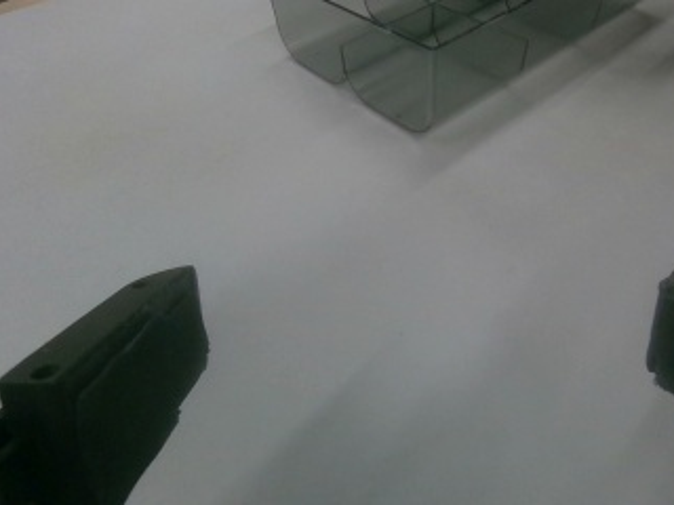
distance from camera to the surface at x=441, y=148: 20.2 centimeters
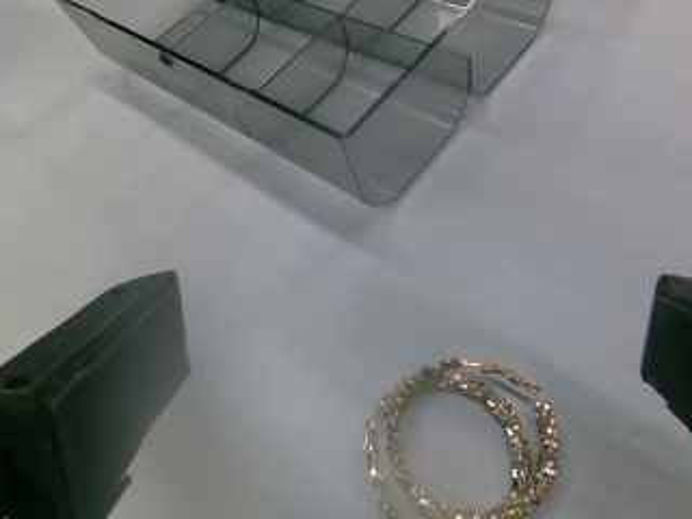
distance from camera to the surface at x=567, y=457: 11.7 centimeters
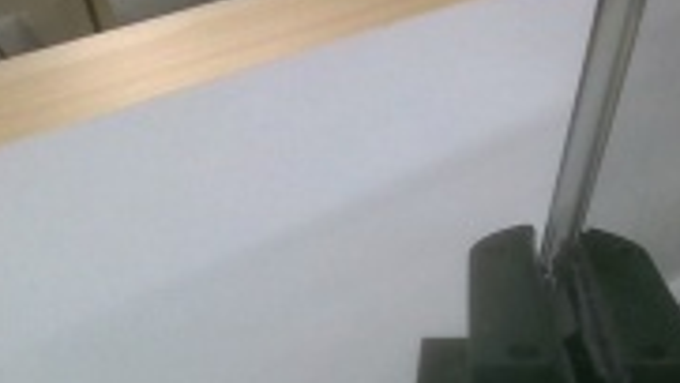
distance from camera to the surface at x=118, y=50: 36.6 centimeters
